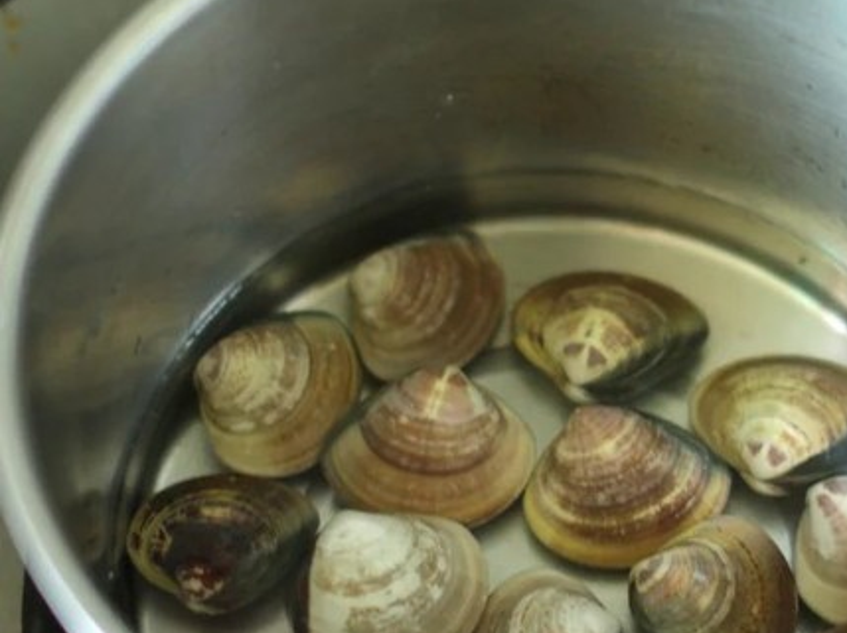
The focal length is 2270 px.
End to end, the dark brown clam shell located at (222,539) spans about 0.040m.
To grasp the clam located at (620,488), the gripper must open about 0.045m.
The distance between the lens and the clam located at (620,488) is 0.495m.
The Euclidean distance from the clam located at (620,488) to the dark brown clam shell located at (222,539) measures 0.086m.
